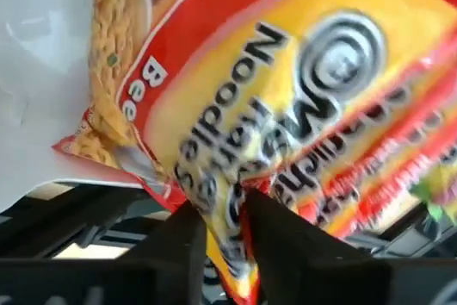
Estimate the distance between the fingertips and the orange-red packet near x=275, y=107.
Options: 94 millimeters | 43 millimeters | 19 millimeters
43 millimeters

